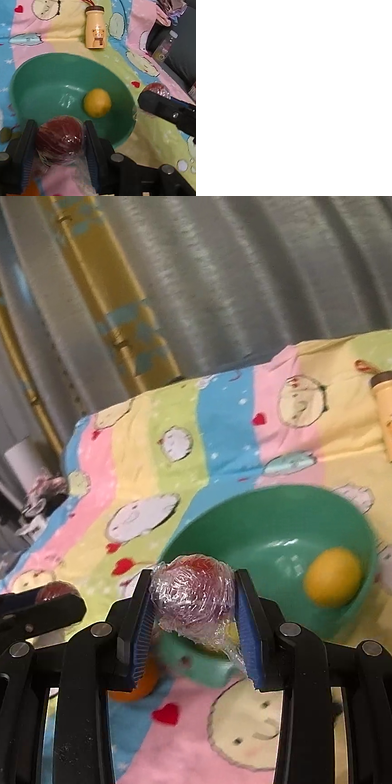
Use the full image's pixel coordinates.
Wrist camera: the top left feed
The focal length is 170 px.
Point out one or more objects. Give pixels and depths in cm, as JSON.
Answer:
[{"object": "dark red fruit", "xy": [60, 137], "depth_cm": 10.1}, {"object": "green bowl", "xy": [39, 81], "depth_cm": 31.2}, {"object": "yellow bottle", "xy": [95, 28], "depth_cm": 49.8}, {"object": "yellow lemon", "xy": [97, 103], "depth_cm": 31.3}]

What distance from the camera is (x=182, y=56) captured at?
70.3 cm

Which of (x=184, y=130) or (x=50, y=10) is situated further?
(x=50, y=10)

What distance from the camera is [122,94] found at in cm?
32.0

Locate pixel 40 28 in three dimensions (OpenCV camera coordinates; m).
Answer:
(-0.167, -0.208, 0.458)

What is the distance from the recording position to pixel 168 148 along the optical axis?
35.7cm

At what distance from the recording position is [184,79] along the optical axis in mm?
730

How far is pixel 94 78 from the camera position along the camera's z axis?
34.9 cm

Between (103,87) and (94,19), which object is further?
(94,19)

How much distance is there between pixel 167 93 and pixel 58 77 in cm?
23.2

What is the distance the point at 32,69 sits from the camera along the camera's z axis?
0.281 metres

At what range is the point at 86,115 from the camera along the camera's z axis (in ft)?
1.093

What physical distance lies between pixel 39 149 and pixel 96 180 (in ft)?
0.147

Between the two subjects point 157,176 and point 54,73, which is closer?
point 157,176

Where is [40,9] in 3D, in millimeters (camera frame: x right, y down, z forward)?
(-157, -257, 421)

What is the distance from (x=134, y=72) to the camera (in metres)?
0.544

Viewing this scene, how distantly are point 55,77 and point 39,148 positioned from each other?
0.814 feet

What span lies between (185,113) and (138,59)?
21.95 inches
